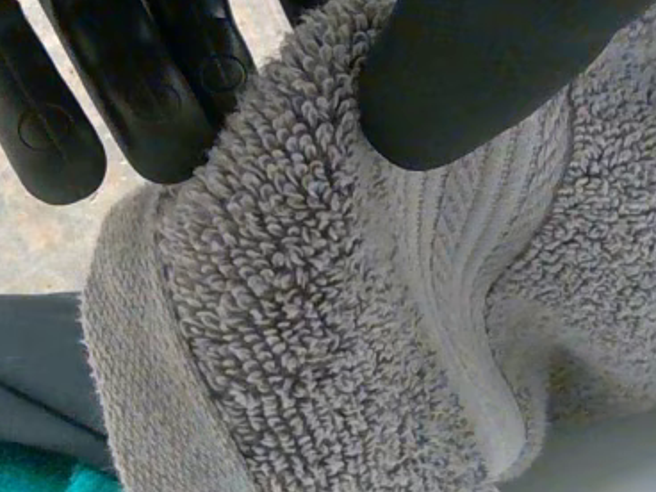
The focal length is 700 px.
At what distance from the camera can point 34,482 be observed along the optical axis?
26.4cm

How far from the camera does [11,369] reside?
27.3cm

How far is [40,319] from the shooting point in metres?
0.298

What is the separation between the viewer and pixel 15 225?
605 mm

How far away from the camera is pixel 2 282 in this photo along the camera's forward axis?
0.609 m
